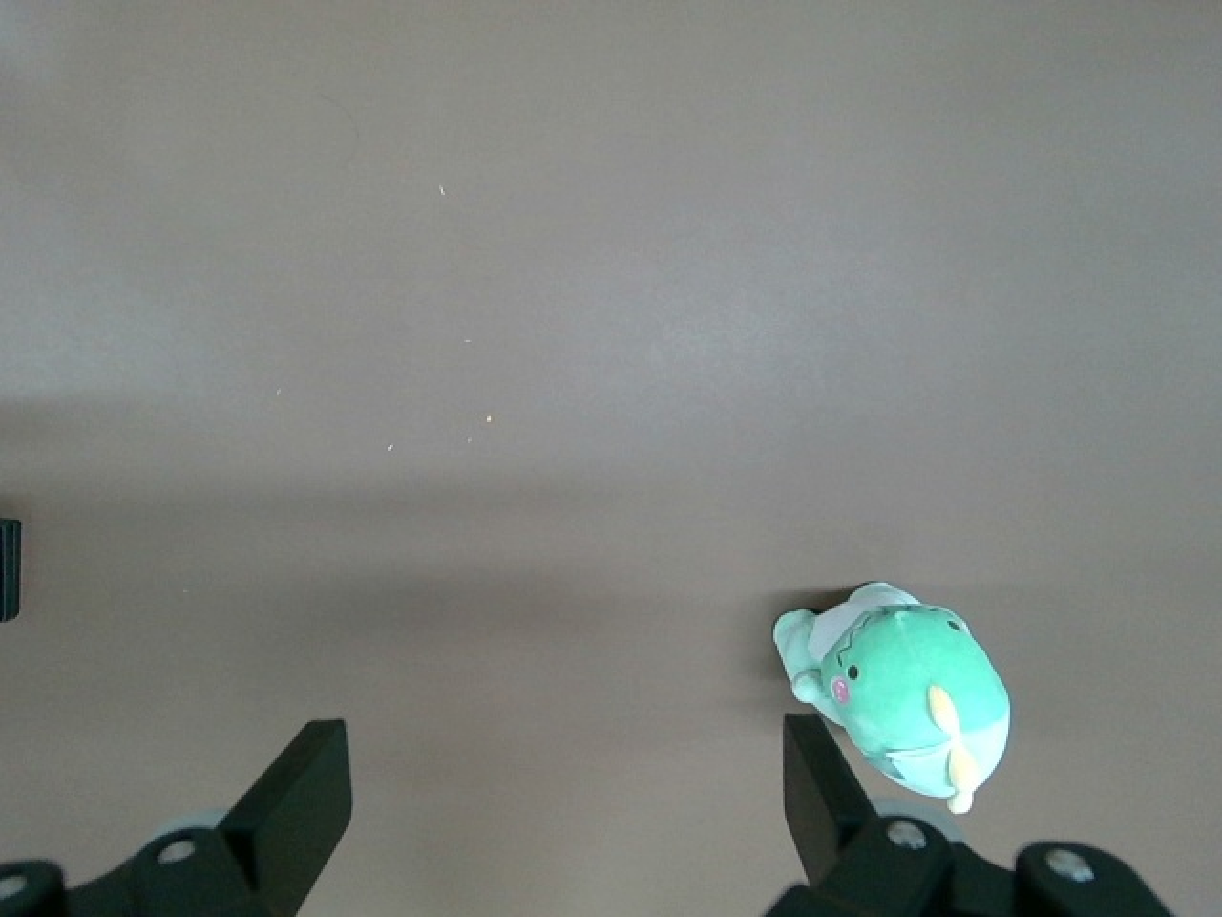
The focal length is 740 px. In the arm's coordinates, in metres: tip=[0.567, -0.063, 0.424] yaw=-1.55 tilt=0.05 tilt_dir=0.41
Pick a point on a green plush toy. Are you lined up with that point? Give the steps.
Green plush toy: at (892, 667)
Going straight down, the gripper lands at: (606, 497)
Offset right in the image ≈ 0.168 m
Offset up in the image ≈ -0.081 m
Image right, in the arm's axes = (cos(yaw), sin(yaw)) = (cos(-1.55), sin(-1.55)) = (0.021, -1.000)
Image up, in the arm's axes = (-sin(yaw), cos(yaw)) = (1.000, 0.021)
Move = offset right × image right + offset up × image up = 0.168 × (0.021, -1.000) + (-0.081) × (1.000, 0.021) = (-0.077, -0.170) m
New position = tip + move = (0.567, -0.063) + (-0.077, -0.170) = (0.490, -0.233) m
Length of the move = √((-0.077)² + (-0.170)²) = 0.187 m
Lined up (within 0.02 m)? 0.187 ≥ 0.02, so no
